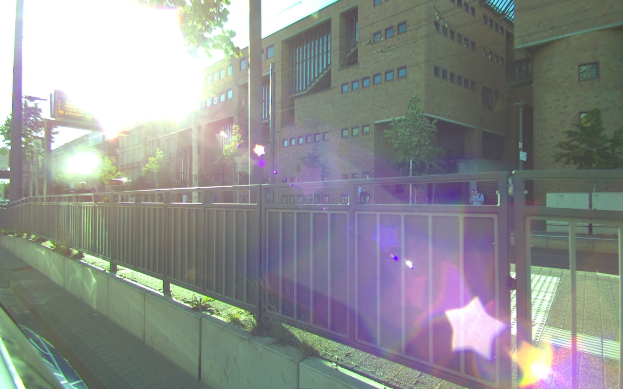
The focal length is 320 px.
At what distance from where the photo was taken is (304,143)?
35484mm

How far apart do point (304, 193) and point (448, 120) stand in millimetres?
15820

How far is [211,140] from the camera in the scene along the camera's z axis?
164 feet

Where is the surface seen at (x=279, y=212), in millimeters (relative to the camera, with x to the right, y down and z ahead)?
(-1698, 1151, 20162)

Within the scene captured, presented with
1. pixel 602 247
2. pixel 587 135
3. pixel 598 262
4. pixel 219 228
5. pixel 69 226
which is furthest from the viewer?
pixel 587 135

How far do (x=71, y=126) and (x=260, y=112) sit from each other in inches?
290

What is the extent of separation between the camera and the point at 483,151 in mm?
34821

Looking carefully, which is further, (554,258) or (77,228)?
(554,258)

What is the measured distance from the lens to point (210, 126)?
4995 cm

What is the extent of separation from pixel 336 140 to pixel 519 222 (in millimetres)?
21913

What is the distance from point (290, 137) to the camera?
36987 millimetres

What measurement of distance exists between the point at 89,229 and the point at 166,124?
58.2 m

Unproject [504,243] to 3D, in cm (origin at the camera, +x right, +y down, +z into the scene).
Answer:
(594, 147, 975)

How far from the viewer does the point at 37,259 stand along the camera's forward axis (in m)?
6.28

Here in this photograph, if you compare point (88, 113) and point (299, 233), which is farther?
point (299, 233)

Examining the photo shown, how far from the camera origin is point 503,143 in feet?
123

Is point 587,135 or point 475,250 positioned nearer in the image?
point 475,250

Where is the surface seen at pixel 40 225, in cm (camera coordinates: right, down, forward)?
(-559, 66, 681)

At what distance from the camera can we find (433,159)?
25.0 metres

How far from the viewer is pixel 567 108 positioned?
76.1 ft

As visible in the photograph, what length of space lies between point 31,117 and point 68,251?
499 inches

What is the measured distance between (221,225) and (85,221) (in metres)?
14.0

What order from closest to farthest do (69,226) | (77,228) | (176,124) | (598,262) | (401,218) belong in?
(77,228) → (69,226) → (598,262) → (401,218) → (176,124)
